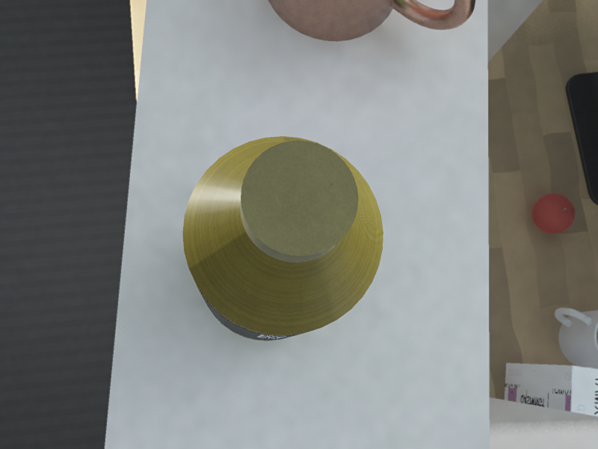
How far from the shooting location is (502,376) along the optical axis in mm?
1035

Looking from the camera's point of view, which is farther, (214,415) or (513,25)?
(513,25)

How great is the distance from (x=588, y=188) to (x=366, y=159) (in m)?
0.840

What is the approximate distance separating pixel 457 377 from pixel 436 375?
1.0 centimetres

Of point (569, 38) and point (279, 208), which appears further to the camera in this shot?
point (569, 38)

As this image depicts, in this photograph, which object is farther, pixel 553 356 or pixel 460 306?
pixel 553 356

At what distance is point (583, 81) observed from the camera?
112.3 centimetres

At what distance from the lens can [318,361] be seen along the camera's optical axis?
13.60 inches

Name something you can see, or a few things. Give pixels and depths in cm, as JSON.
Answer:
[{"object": "mug", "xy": [578, 336], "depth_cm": 99.2}]

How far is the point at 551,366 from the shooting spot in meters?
0.891

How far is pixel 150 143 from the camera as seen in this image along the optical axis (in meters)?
0.357

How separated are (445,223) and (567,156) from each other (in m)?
0.829

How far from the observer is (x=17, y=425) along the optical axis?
64.01 inches

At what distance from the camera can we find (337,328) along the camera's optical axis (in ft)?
1.146

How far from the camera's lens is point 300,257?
0.177m

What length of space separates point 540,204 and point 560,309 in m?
0.159

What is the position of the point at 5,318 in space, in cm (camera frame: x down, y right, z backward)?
(22.4, -70.1, -166.6)

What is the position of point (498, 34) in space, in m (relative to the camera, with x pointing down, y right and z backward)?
(-0.274, 0.288, -1.007)
